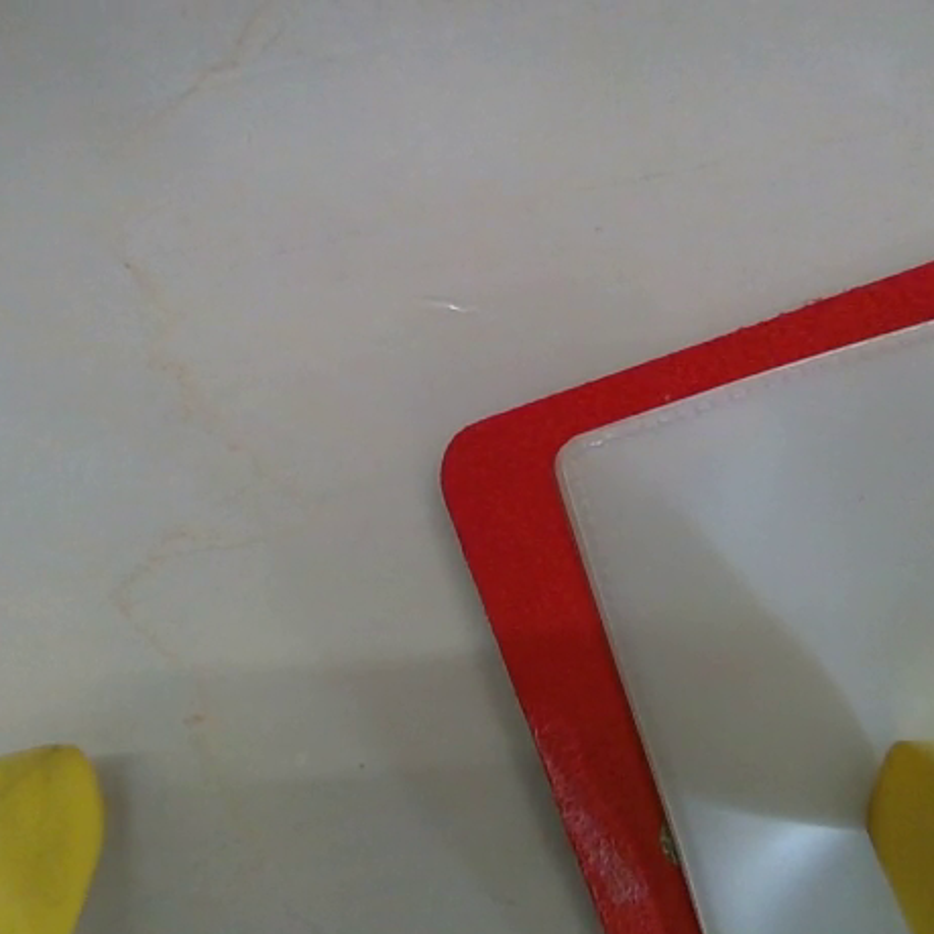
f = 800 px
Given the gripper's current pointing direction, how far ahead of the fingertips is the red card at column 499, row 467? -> 0.015m
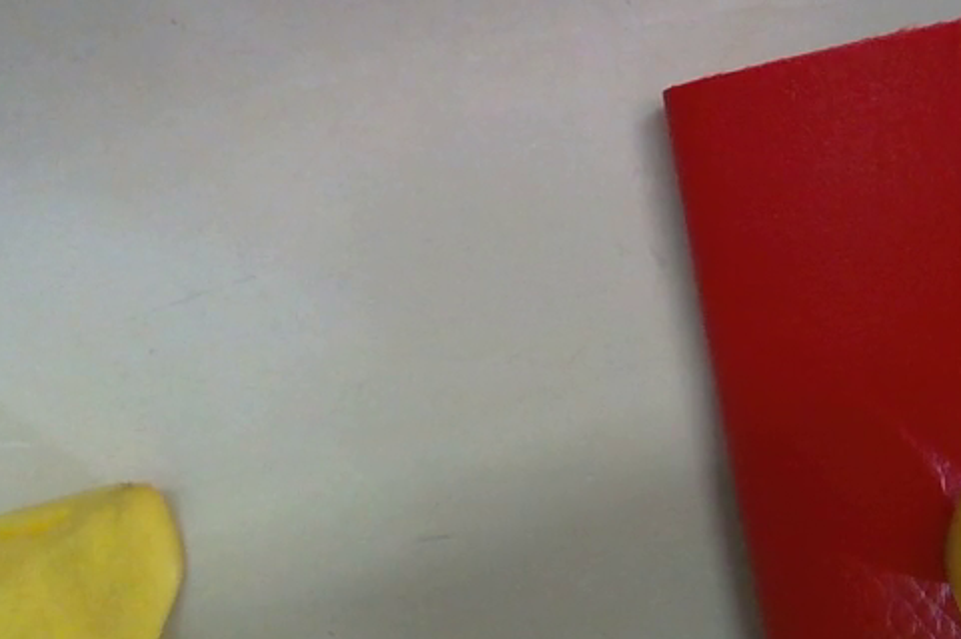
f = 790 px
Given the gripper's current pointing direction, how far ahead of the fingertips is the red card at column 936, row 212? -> 0.018m
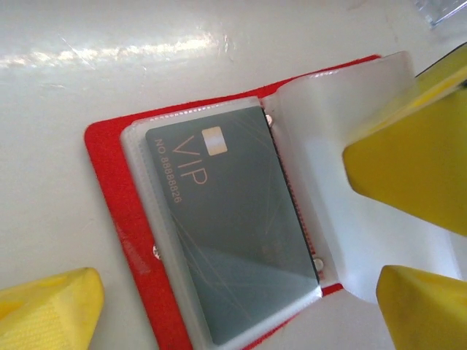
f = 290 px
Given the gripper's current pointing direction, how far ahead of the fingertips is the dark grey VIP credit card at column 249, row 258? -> 0.020m
